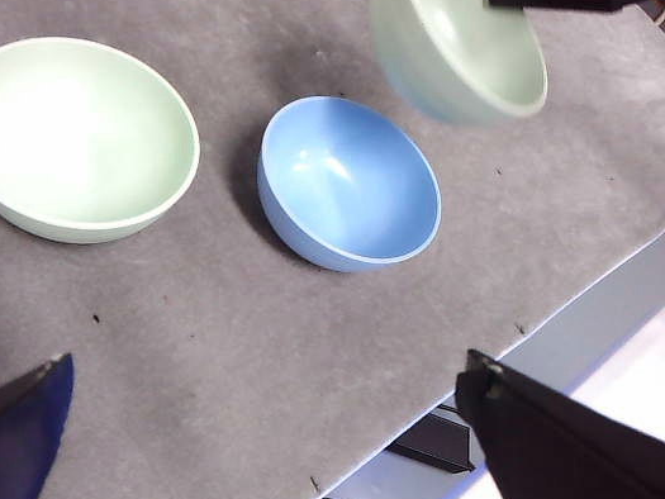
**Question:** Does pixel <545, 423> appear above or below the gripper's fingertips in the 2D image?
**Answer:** Pixel <545, 423> appears below the gripper's fingertips in the 2D image.

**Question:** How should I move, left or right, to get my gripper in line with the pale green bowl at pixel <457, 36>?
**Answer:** I'm going with right.

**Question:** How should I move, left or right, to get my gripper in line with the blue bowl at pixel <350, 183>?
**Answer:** I'm going with right.

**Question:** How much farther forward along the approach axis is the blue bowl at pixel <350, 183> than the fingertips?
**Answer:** Still 32.7 centimeters.

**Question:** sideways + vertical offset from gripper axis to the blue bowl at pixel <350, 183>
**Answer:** Shift 6.4 centimeters right and 3.3 centimeters down.

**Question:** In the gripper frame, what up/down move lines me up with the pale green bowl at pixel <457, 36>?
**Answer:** Move the gripper 7.4 centimeters up.

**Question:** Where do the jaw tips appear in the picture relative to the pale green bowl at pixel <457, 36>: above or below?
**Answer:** In the picture, the jaw tips are below the pale green bowl at pixel <457, 36>.

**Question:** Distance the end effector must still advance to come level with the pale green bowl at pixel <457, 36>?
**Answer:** Estimated 34.0 centimeters.

